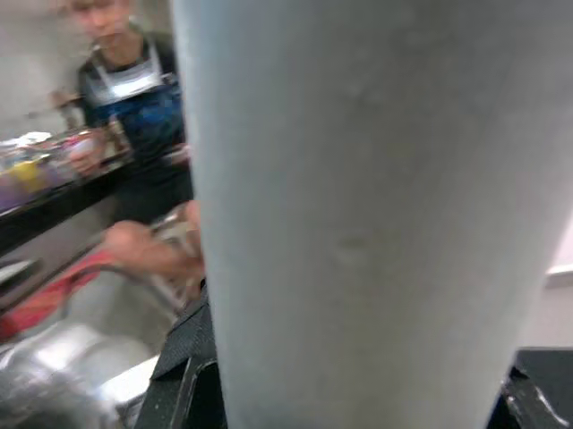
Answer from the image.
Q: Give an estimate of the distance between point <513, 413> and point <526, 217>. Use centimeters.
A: 3.8
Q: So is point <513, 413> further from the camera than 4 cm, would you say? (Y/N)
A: Y
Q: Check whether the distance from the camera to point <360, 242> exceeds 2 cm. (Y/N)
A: Y
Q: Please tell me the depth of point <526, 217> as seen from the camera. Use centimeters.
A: 4.4
